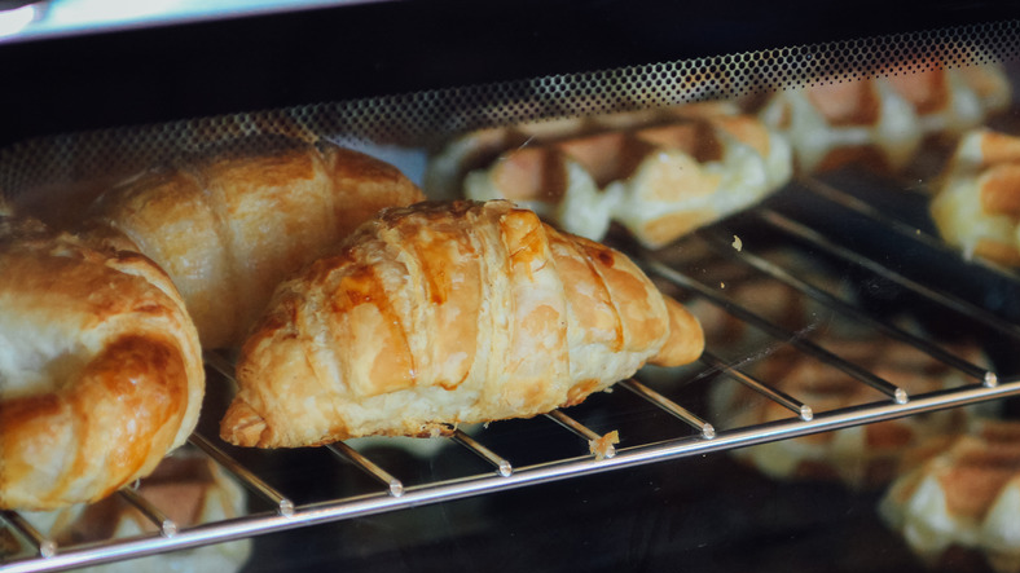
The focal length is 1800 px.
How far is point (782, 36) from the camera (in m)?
0.512
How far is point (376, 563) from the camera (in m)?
0.589
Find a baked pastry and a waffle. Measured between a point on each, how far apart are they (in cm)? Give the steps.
Baked pastry: pixel (445, 340), depth ~ 48.4 cm
Waffle: pixel (624, 171), depth ~ 53.1 cm
Difference in the image plane ~ 7.0 cm
Depth difference = 53.1 - 48.4 = 4.7 cm
Straight-line distance = sqrt(difference in the image plane**2 + depth difference**2) = sqrt(7.0**2 + 4.7**2) = 8.4 cm
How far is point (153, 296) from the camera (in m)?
0.462
